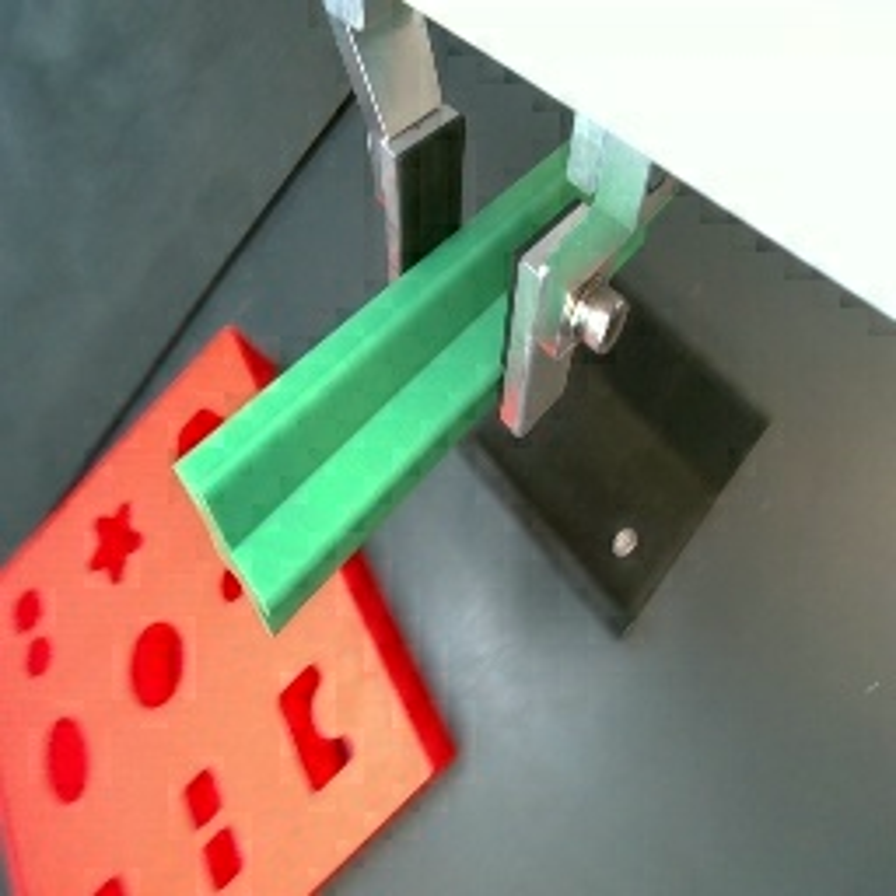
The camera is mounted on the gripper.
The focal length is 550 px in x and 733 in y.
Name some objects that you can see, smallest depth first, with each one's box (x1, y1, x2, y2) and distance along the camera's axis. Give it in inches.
red shape sorting board: [0, 329, 452, 896]; 11.7 in
black metal plate: [469, 304, 766, 630]; 11.7 in

